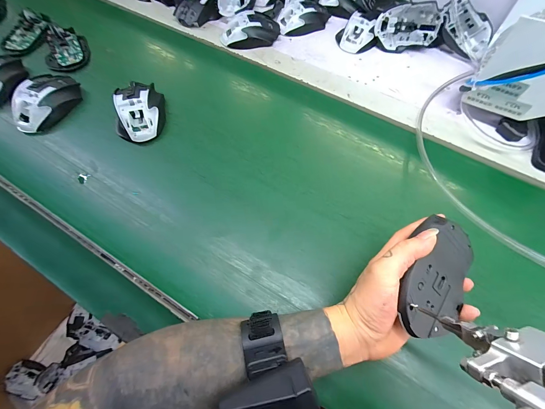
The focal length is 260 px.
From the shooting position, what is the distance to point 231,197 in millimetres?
366

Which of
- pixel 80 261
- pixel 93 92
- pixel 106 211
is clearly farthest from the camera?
pixel 93 92

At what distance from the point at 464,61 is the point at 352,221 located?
0.409 metres

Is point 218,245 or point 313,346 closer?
point 313,346

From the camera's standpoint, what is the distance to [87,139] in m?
0.411

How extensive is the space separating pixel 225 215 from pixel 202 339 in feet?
0.547

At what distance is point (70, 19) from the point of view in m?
0.551

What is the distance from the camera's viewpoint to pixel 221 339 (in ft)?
0.736

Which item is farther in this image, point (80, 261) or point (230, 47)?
point (230, 47)

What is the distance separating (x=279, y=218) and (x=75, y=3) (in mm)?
689

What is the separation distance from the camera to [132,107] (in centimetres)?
39.5

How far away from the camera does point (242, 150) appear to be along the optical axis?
396 mm

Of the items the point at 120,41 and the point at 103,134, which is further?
the point at 120,41

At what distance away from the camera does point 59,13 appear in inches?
22.14

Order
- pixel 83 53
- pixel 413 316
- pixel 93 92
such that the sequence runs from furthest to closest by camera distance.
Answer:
pixel 83 53 > pixel 93 92 > pixel 413 316

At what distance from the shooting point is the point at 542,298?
0.308 meters

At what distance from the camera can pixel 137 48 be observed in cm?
50.2

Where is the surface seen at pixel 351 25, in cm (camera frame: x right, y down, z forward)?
(15.2, -34.5, 49.3)

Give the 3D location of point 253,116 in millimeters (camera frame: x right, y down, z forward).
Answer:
(-31, -146, 424)

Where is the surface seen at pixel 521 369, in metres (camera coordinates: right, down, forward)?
(0.129, 0.086, 0.133)

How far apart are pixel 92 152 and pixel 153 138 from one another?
0.319ft

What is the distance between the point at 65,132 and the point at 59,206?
13.8cm

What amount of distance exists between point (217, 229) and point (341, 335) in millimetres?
198
